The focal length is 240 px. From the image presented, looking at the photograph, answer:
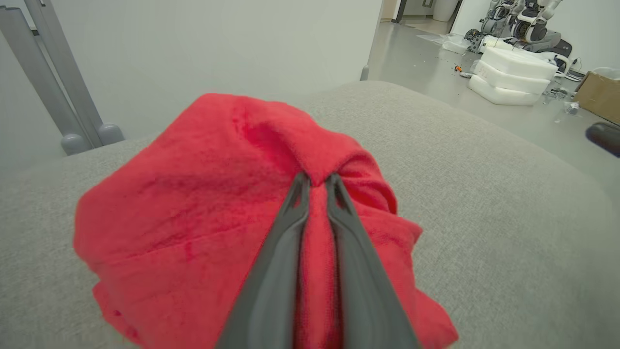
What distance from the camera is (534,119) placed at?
65.77 inches

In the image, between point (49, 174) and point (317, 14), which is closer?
point (49, 174)

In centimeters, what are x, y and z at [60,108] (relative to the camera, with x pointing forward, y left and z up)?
(43.1, 47.8, 11.2)

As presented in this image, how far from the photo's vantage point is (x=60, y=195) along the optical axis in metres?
0.19

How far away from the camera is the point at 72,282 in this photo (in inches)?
5.45

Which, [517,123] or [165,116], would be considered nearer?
[165,116]

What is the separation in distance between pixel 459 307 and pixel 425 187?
0.12 metres

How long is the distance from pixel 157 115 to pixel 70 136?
0.559 ft

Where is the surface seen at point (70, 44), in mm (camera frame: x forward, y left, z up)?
(394, 423, 217)

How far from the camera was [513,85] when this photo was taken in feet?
5.41

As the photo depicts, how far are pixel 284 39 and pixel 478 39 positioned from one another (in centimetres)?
355.7

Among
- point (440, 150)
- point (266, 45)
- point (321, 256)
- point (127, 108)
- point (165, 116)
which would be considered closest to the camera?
point (321, 256)

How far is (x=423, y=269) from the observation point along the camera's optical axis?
0.586 ft

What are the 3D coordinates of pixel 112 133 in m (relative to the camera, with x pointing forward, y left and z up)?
(0.509, 0.434, 0.075)

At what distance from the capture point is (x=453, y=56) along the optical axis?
2.81m

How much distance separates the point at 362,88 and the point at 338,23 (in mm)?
438

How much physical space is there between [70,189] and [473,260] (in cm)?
34.8

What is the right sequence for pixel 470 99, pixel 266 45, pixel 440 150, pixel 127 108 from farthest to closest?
pixel 470 99, pixel 266 45, pixel 127 108, pixel 440 150

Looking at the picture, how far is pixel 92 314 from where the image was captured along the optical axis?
0.13 meters

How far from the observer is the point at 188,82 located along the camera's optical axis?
56.9cm

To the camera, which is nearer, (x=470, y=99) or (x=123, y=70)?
(x=123, y=70)

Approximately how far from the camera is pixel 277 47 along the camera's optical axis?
68.0cm

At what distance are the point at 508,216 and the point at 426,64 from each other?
2.69 metres
